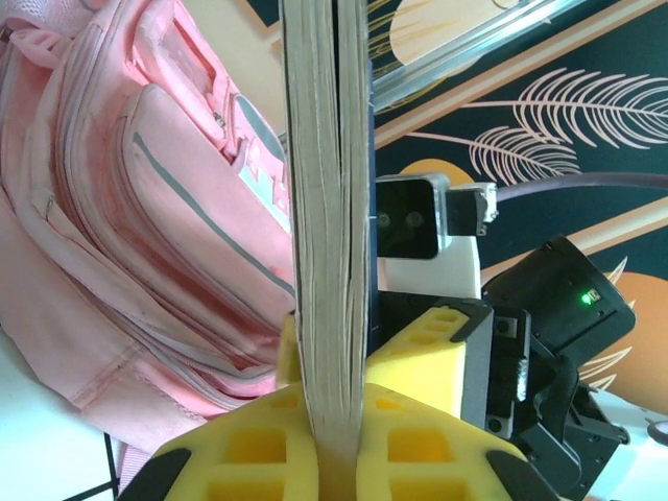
Could you estimate how far the surface at 27,153 is from the camera?
Answer: 0.222m
closer to camera: the surface at 42,320 or the surface at 252,176?
Answer: the surface at 42,320
The surface at 20,61 — depth?
Answer: 0.262m
From where this photo was taken, how far away is the surface at 82,267?
Answer: 0.223m
Where along the depth axis is the surface at 446,423, counting from the camera?
Answer: 0.072m
How far from the camera would you say the surface at 360,141 is?
Answer: 0.060m
Find the distance between the surface at 252,176 and the surface at 82,267.
Answer: 0.228m
